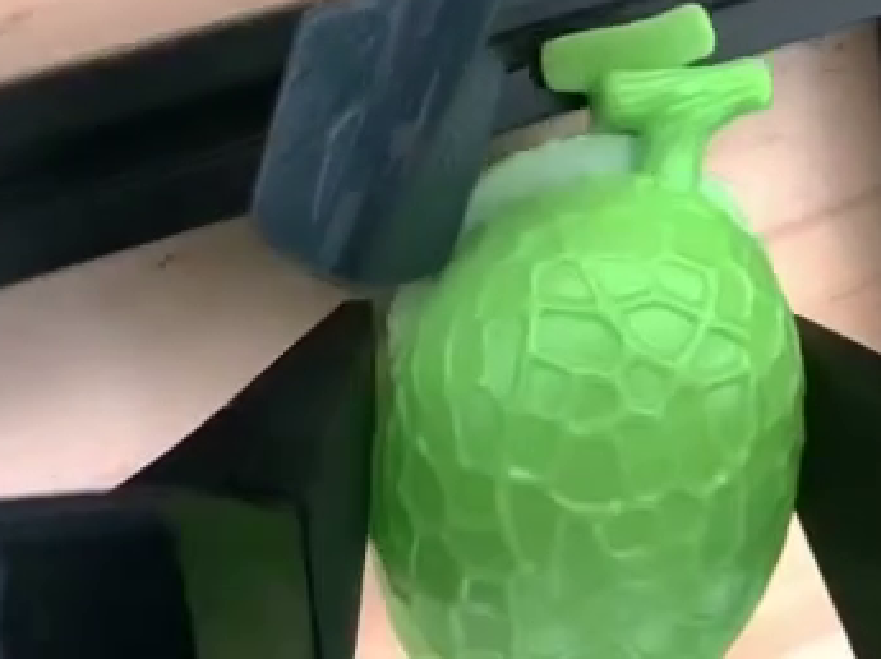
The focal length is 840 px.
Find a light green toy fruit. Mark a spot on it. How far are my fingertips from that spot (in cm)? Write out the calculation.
Where the fingertips would meet: at (586, 354), depth: about 10.9 cm
Light green toy fruit: at (591, 415), depth: about 8.2 cm
Forward = object depth - fingertip depth = 8.2 - 10.9 = -2.7 cm
Right of the fingertips: about -0.2 cm
Down from the fingertips: about 0.1 cm
Distance = sqrt(forward^2 + right^2 + down^2) = sqrt((-2.7)^2 + (-0.2)^2 + 0.1^2) = 2.7 cm
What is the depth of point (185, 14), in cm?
10.5
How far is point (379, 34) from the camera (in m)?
0.084
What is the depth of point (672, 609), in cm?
8.4
